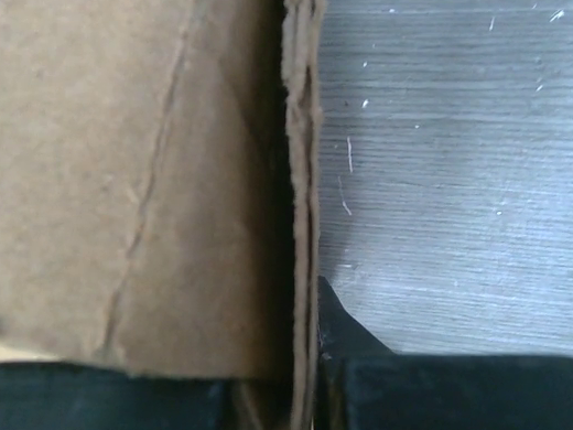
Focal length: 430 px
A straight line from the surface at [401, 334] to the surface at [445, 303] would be 1 in long.
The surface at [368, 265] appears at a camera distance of 9 in.
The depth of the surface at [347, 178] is 8 in.
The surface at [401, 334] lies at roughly 9 in from the camera.
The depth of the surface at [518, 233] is 8 in.
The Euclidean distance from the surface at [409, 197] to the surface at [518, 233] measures 2 in.
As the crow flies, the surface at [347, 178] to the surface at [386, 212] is 1 in.
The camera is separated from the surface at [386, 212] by 8 in.
